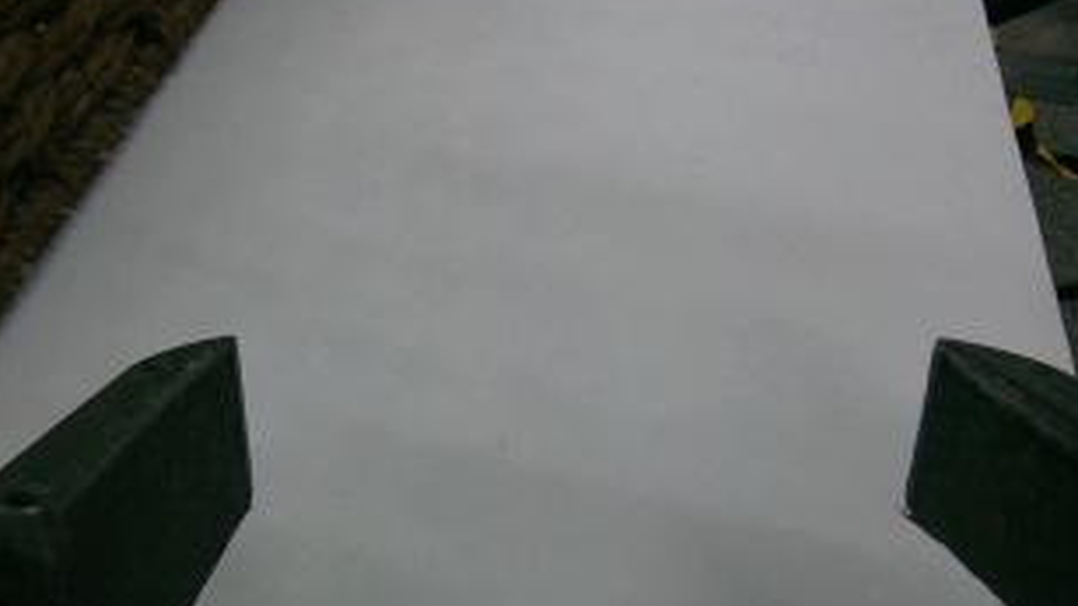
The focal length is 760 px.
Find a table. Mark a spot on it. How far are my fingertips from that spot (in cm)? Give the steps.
Where the fingertips would meet: at (569, 362), depth ≈ 11.2 cm
Table: at (610, 250), depth ≈ 15.3 cm
Forward = object depth - fingertip depth = 15.3 - 11.2 = 4.1 cm
Right of the fingertips ≈ 1.1 cm
Down from the fingertips ≈ -2.0 cm
Total distance = √(forward² + right² + down²) = √(4.1² + 1.1² + (-2.0)²) = 4.7 cm
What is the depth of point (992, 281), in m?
0.152
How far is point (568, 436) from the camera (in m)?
0.131
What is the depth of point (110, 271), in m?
0.146
